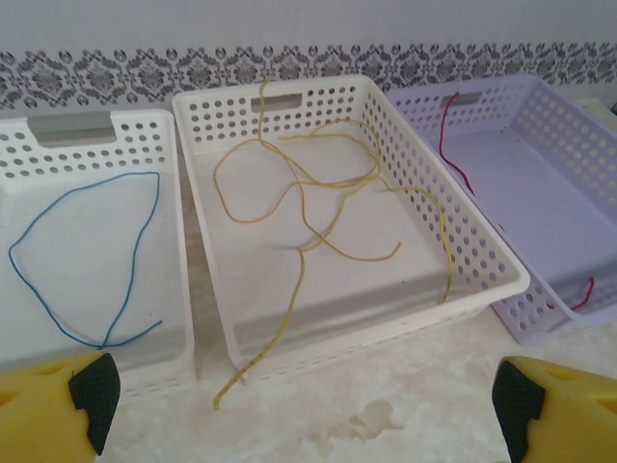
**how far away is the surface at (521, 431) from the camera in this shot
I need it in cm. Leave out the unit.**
8.4

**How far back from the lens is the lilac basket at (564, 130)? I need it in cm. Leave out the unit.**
51.6

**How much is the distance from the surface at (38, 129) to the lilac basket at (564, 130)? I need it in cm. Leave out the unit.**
64.8

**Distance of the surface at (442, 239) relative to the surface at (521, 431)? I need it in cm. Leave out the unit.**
34.4

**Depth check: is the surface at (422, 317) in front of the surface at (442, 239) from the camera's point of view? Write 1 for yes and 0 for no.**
1

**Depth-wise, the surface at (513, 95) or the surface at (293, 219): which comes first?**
surface at (293, 219)

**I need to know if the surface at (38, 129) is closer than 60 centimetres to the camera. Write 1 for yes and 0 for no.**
1

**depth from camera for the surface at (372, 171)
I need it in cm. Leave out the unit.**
49.7

